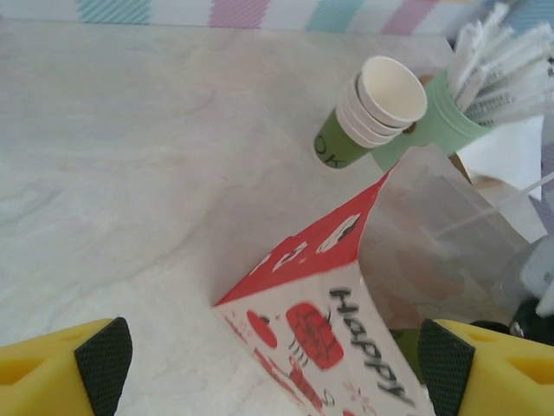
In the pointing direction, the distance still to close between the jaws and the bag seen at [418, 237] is 0.148 metres.
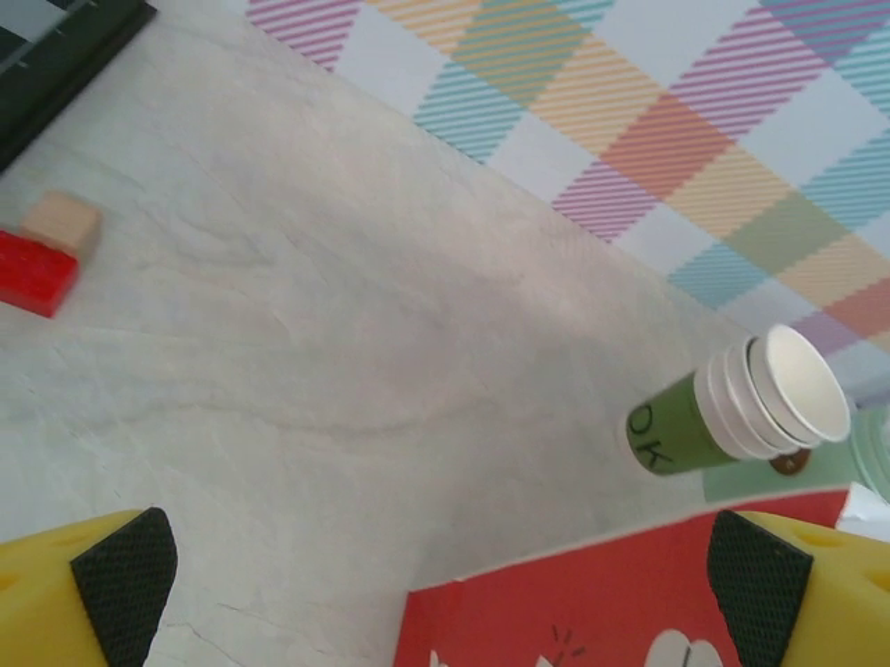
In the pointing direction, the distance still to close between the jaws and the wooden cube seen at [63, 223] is 0.232 metres.
